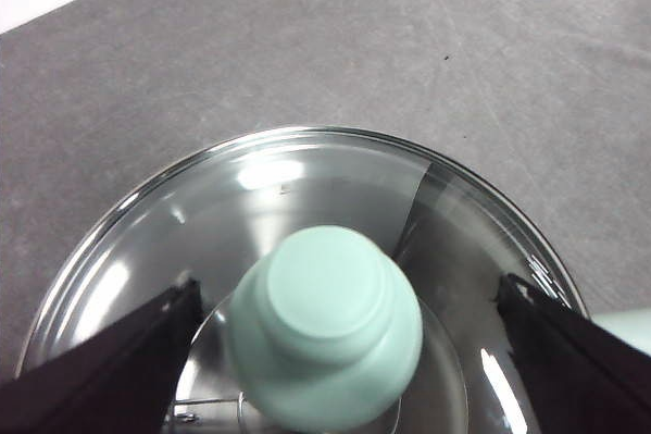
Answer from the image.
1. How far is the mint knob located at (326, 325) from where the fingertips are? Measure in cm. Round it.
2 cm.
